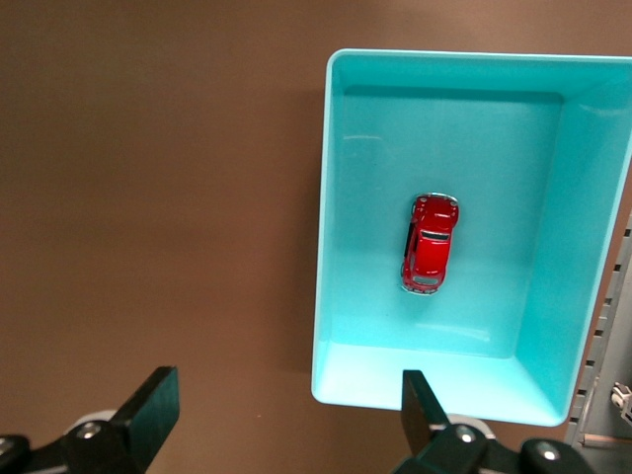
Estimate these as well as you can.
Do you need to move left to be aligned with the toy? Yes or no? no
Please estimate how far the toy lies ahead of the gripper tips along its pointing axis. 19.6 centimeters
Which one, up or down in the camera frame, makes the tool point straight at the toy? up
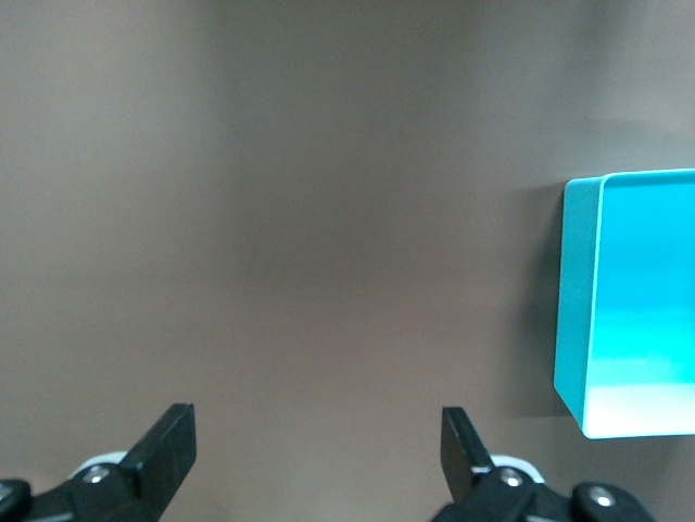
Do you need to move left to be aligned with the blue box near <573, 303>? Yes or no? no
Please estimate how far the blue box near <573, 303> lies ahead of the gripper tips along its pointing axis. 31.0 centimeters
